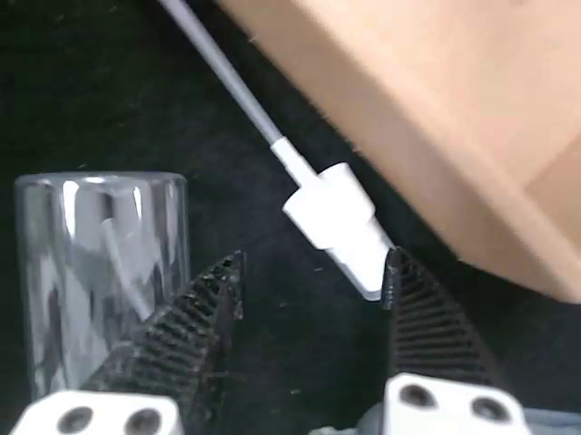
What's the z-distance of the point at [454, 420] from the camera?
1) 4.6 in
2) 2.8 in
2
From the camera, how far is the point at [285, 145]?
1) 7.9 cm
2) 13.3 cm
2
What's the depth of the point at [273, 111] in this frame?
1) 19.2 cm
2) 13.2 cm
2
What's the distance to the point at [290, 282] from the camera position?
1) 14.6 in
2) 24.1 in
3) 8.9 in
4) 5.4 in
4
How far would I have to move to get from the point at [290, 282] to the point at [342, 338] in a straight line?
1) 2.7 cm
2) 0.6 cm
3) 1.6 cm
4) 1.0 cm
1
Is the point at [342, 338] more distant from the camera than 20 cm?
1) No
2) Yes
1
